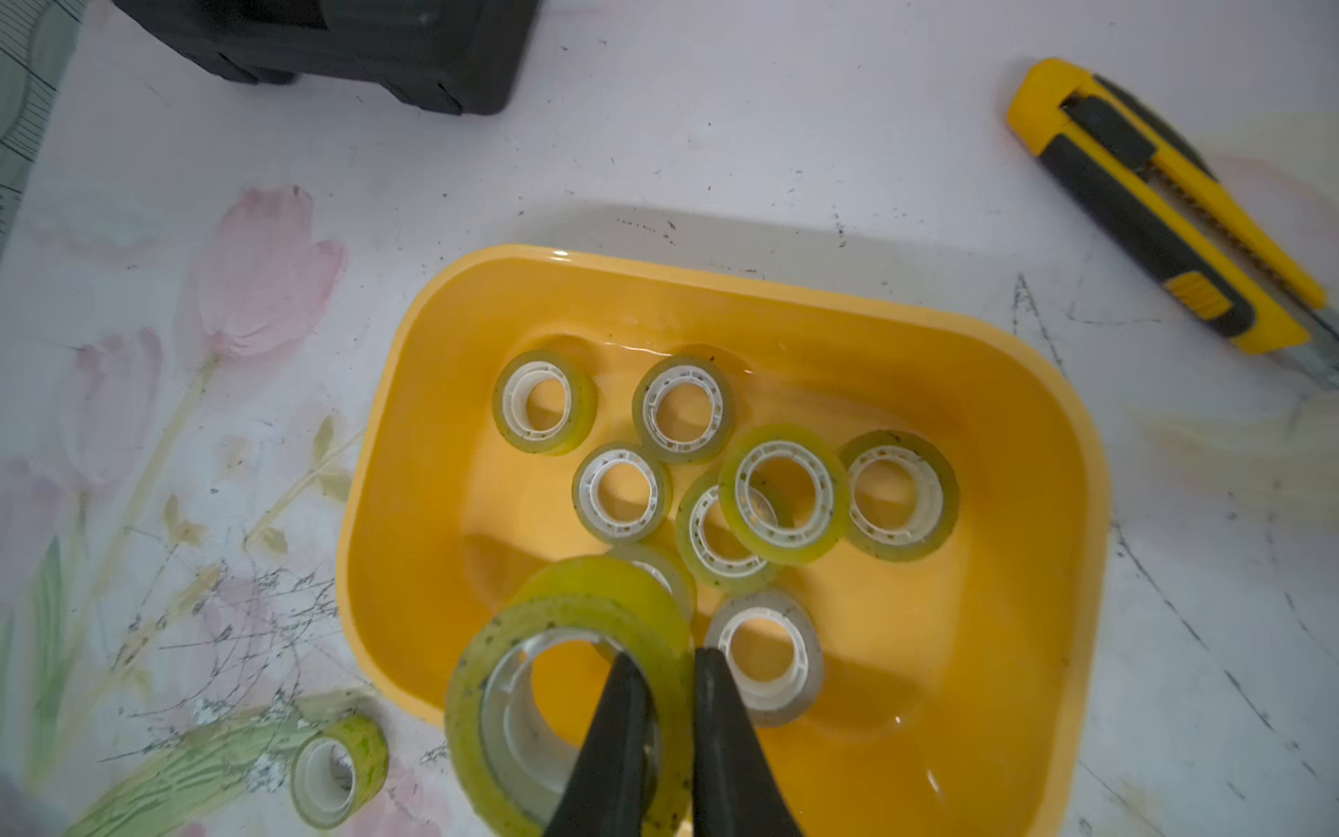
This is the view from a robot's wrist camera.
Input: Can the hand, opened 3 cm, get around the tape roll at (537, 367)?
Output: No
Input: Based on this photo, what's the distance between the yellow utility knife at (1118, 158) and the tape roll at (537, 367)? Report lengths in cm.
Output: Roughly 25.3 cm.
Input: Estimate the camera's range to the yellow utility knife. Report lengths in cm.
Output: 18.4 cm or so.
Input: Give the depth of the tape roll at (537, 367) relative to the camera. Report lengths in cm.
Output: I'd say 22.6 cm.
